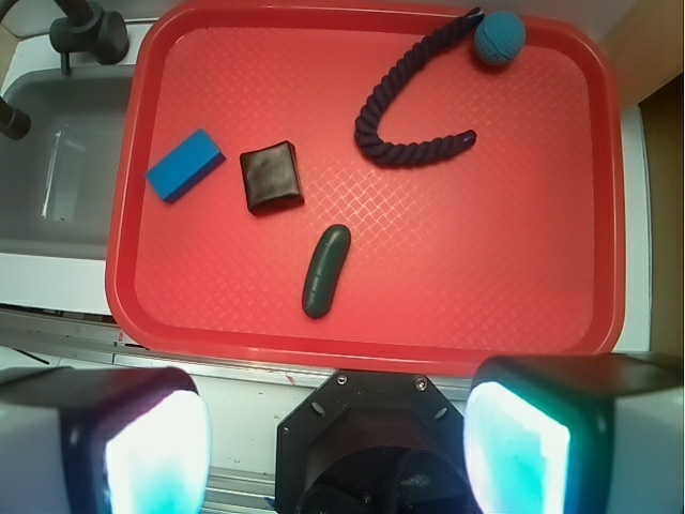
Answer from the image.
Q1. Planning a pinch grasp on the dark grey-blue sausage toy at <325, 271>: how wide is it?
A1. 24 millimetres

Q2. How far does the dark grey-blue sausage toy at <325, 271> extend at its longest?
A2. 74 millimetres

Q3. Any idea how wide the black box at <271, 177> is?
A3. 44 millimetres

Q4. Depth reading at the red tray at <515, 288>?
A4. 282 millimetres

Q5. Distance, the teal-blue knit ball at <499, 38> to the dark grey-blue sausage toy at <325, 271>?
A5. 235 millimetres

